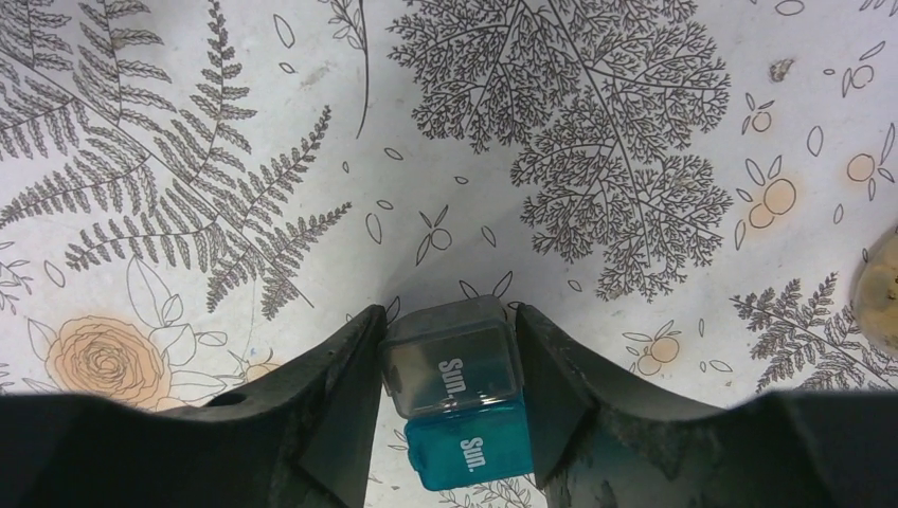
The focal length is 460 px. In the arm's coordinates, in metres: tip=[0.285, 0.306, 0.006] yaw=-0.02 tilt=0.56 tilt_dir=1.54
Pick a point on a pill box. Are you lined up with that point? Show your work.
Pill box: at (447, 351)
Going straight down, the gripper lands at: (450, 315)
Gap right in the image ≈ -0.001 m
Gap up in the image ≈ -0.001 m
Image right, in the arm's axes = (cos(yaw), sin(yaw)) = (cos(-0.02), sin(-0.02)) = (1.000, -0.020)
Image up, in the arm's axes = (-sin(yaw), cos(yaw)) = (0.020, 1.000)
Move = gap right × image right + gap up × image up = -0.001 × (1.000, -0.020) + (-0.001) × (0.020, 1.000) = (-0.001, -0.001) m
Goal = tip + move = (0.285, 0.306) + (-0.001, -0.001) = (0.284, 0.305) m
Length of the move = √((-0.001)² + (-0.001)²) = 0.001 m
Lined up (within 0.02 m)? 0.001 < 0.02, so yes
